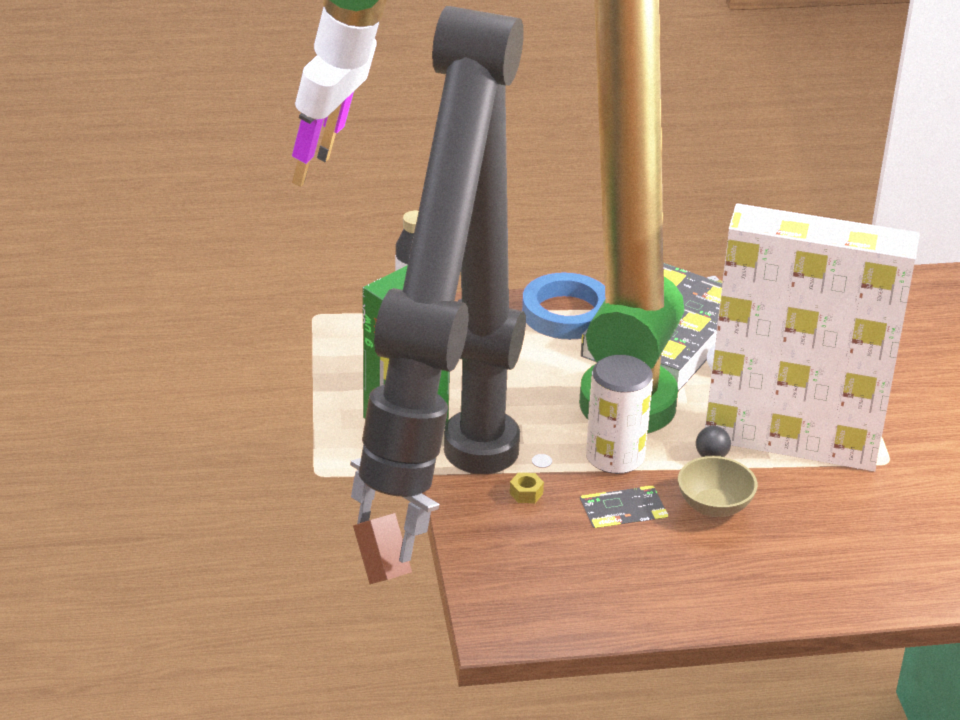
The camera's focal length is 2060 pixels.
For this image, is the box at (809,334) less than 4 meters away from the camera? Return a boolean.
True
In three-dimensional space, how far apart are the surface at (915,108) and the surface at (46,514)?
It's about 1.63 meters.
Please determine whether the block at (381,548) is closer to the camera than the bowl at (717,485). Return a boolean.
True
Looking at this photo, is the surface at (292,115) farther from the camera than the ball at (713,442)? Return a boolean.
True
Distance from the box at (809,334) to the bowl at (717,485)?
About 0.20 meters, straight-line.
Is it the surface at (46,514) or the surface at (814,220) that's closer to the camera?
The closer one is the surface at (814,220).
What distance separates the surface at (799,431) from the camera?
I'd estimate 2.31 meters.
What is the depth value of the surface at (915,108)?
About 3.54 meters from the camera.
